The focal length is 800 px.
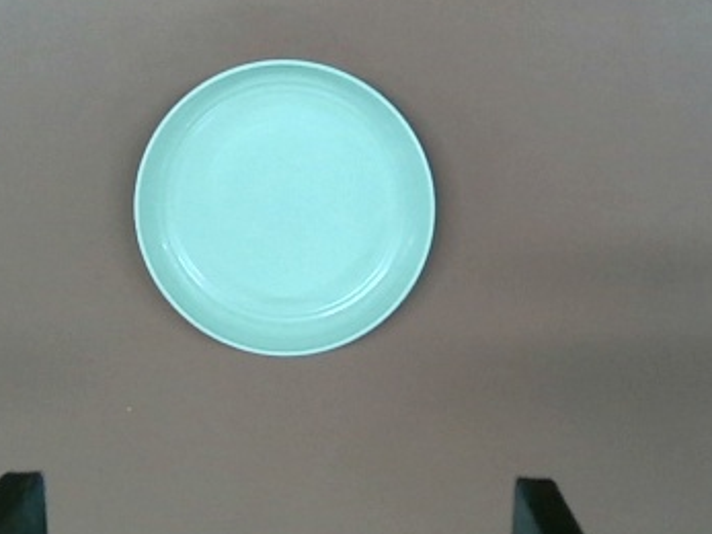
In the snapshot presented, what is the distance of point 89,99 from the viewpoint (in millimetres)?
528

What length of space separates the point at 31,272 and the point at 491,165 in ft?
1.083

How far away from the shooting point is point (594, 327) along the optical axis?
22.54 inches

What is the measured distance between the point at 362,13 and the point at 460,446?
1.038 ft

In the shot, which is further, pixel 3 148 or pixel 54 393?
pixel 54 393

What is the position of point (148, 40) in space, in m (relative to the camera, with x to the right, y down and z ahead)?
(-0.139, -0.152, 0.519)

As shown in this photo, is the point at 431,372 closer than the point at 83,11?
No

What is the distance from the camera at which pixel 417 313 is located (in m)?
0.568

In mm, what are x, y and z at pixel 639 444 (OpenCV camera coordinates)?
(207, 129, 595)

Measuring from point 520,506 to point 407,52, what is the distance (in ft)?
1.379

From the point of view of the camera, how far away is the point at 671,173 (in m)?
0.547

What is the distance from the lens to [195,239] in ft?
1.791

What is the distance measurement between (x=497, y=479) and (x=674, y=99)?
29.9 centimetres

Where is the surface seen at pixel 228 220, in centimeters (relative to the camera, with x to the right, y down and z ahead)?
(-8.8, -3.2, 54.5)

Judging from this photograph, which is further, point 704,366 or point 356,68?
point 704,366

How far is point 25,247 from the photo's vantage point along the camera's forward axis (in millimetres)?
552

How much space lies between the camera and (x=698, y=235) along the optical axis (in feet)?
1.832

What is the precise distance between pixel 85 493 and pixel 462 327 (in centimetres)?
30.5

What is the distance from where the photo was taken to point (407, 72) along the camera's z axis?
0.528m

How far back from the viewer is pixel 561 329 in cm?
57.3

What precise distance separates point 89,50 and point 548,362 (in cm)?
38.7
